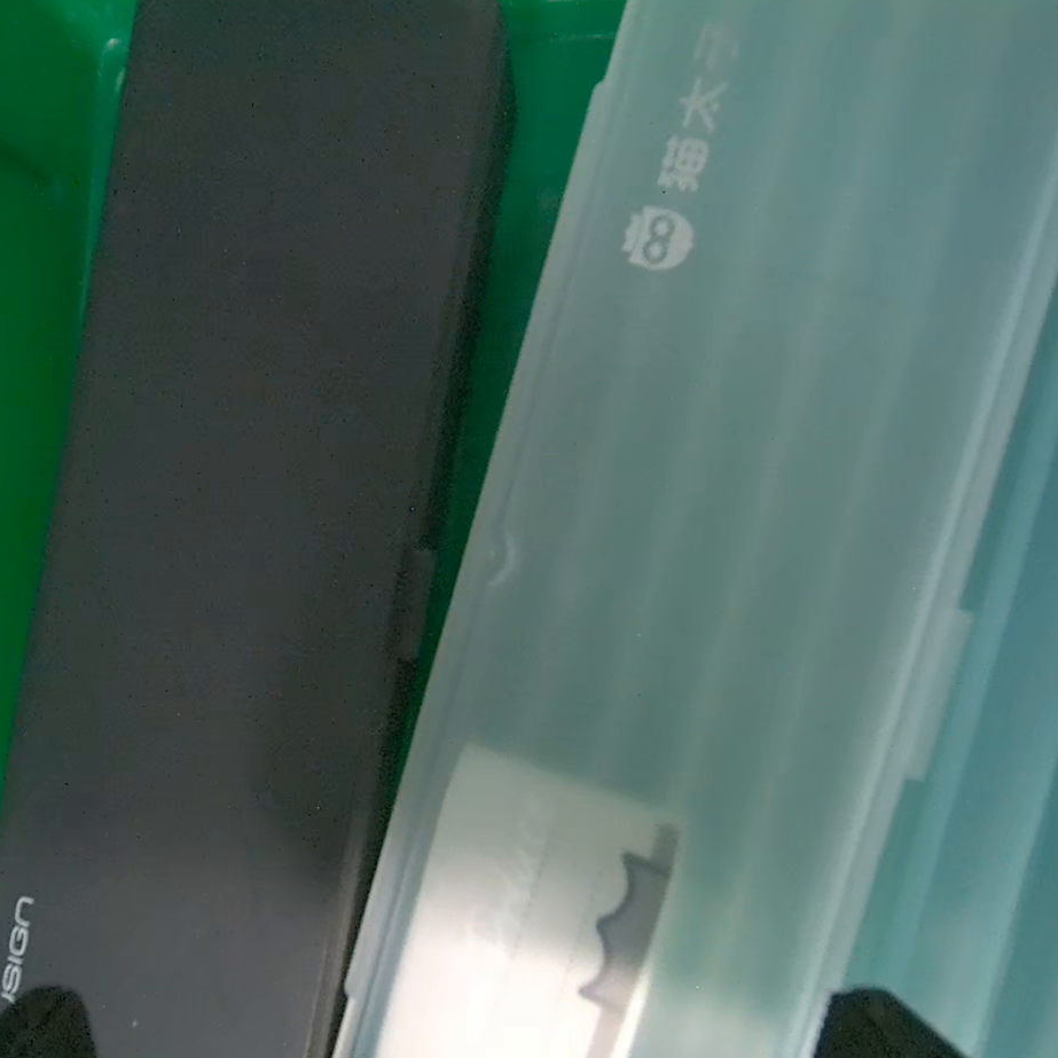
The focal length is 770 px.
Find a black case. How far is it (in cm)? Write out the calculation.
Location: (247, 490)
Endpoints: (51, 530), (425, 595)
Span in the image = sqrt((425 - 51)**2 + (595 - 530)**2) = 380 px
Actual span ~ 7.0 cm
Depth = focal length * actual span / span in the image = 770 * 7.0 / 380 = 14.2 cm
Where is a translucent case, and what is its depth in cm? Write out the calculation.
Location: (737, 547)
Endpoints: (475, 517), (947, 651)
Span in the image = sqrt((947 - 475)**2 + (651 - 517)**2) = 491 px
Actual span ~ 7.5 cm
Depth = focal length * actual span / span in the image = 770 * 7.5 / 491 = 11.8 cm
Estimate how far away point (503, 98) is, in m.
0.13
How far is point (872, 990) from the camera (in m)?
0.09
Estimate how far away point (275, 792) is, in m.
0.13
